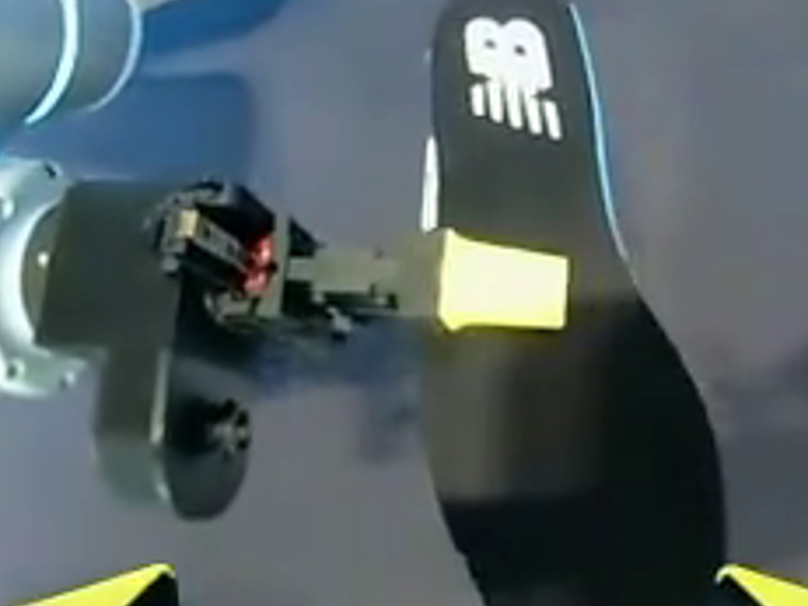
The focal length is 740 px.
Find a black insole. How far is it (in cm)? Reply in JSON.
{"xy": [568, 439], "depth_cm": 22.0}
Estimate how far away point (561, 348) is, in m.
0.226
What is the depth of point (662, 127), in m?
0.453
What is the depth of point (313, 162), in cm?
52.6
